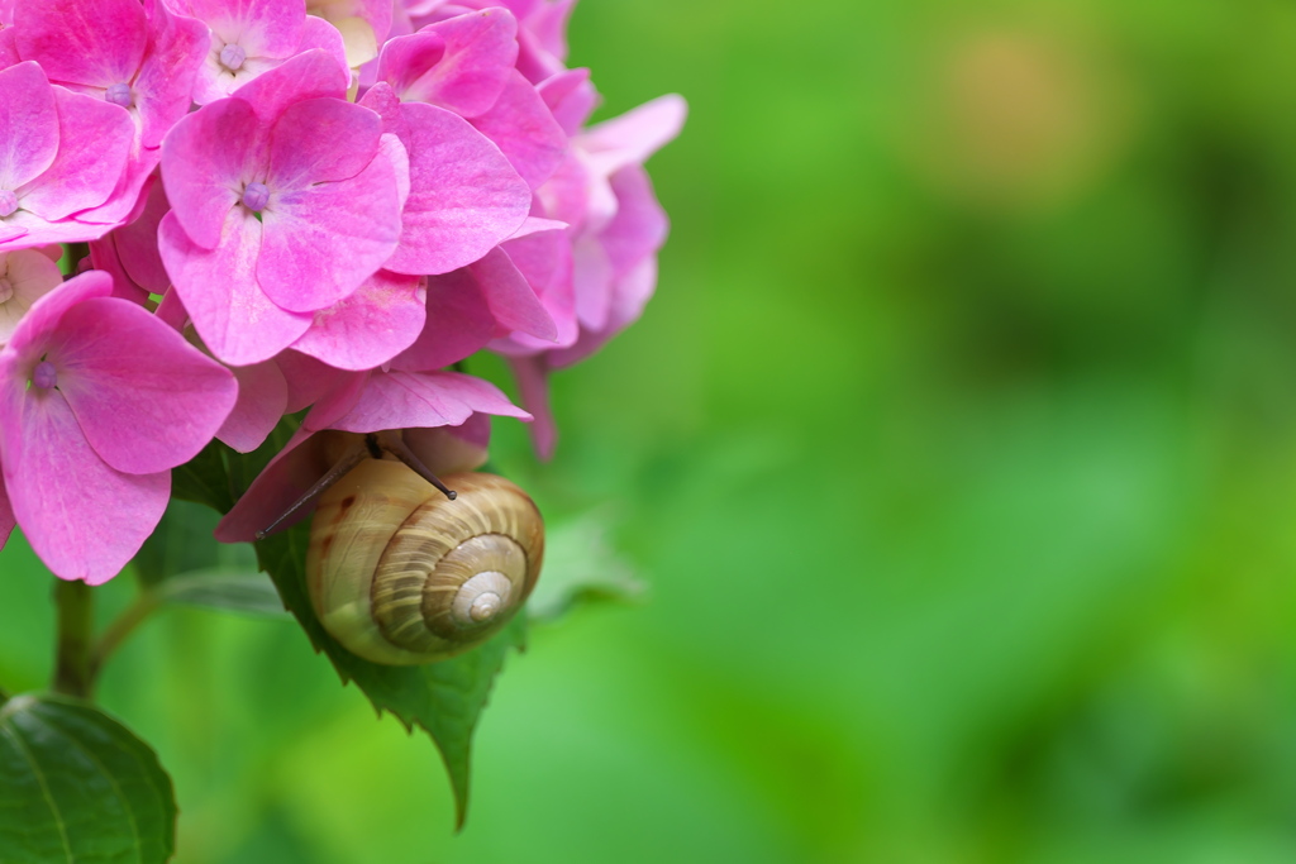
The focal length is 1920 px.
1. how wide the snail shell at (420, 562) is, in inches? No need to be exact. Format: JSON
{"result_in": 1}
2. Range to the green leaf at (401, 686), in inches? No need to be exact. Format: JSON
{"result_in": 9}
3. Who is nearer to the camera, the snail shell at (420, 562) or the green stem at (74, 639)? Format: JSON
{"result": "snail shell"}
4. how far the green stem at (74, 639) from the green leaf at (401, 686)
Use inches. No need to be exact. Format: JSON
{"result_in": 2}
